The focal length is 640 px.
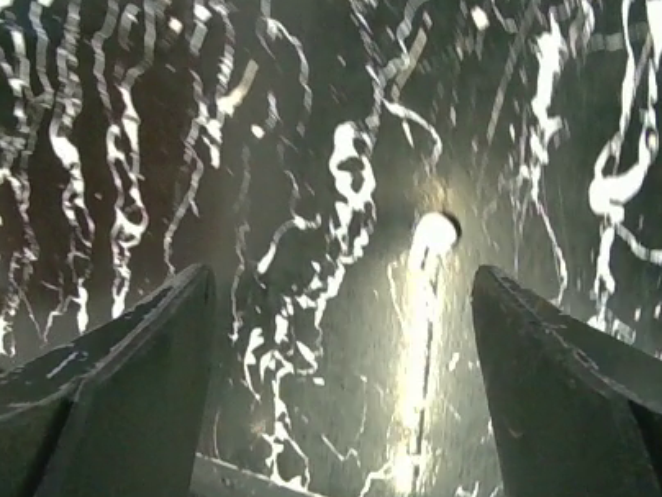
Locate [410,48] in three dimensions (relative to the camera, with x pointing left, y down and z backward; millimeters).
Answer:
(-40, -100, -314)

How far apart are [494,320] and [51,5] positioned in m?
0.421

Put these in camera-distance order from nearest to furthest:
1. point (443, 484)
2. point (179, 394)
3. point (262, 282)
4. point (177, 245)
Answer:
point (179, 394), point (443, 484), point (262, 282), point (177, 245)

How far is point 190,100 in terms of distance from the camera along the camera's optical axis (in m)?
0.382

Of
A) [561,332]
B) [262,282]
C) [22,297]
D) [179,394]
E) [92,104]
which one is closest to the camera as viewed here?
[561,332]

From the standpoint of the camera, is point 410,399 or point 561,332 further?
point 410,399

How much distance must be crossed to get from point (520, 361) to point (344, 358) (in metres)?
0.242

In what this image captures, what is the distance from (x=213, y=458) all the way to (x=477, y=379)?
17.3cm

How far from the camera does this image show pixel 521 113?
0.291 m

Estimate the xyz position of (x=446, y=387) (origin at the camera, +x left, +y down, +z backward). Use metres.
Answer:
(-0.057, 0.068, -0.320)

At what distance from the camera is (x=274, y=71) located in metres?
0.352

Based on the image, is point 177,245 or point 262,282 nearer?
point 262,282

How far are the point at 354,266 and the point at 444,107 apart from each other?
0.309ft

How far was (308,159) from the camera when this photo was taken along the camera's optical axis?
346 millimetres

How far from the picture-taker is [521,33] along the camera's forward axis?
0.288 metres

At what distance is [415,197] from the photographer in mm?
320

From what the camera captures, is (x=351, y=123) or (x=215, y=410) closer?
(x=351, y=123)

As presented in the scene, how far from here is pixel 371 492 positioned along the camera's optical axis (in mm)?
345

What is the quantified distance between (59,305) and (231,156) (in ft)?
0.577

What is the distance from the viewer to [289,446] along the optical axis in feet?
1.204

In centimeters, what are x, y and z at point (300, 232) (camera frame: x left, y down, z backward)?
(1.6, -0.9, -35.3)

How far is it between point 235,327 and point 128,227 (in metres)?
0.100

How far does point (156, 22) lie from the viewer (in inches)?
15.35
